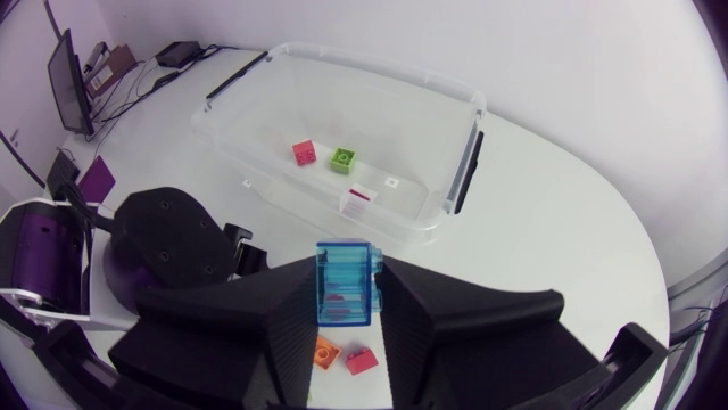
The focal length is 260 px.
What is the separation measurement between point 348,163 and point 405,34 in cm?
30.6

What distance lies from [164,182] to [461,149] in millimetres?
525

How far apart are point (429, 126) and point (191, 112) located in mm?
574

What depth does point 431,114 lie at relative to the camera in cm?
28.3

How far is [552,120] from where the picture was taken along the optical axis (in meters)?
0.405

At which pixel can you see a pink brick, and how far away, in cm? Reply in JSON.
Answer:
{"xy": [304, 153], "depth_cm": 39.5}

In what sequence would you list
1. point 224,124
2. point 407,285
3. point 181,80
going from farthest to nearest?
1. point 181,80
2. point 224,124
3. point 407,285

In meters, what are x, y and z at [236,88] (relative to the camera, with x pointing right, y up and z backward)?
(-0.147, 0.129, -0.281)

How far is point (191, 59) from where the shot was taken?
72.7cm

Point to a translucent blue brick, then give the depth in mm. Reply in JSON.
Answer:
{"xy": [345, 284], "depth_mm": 94}

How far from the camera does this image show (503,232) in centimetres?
33.4

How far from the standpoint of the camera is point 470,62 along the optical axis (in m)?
0.428

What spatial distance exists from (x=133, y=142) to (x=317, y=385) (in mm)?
725

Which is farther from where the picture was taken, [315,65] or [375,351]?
[315,65]

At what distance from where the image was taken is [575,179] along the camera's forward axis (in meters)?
0.374

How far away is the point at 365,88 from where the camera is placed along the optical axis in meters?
0.297

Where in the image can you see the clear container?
[456, 195]

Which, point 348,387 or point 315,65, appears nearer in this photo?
point 348,387

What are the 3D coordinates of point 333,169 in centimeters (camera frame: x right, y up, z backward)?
(-3.1, 3.5, -40.3)

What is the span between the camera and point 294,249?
0.342 metres
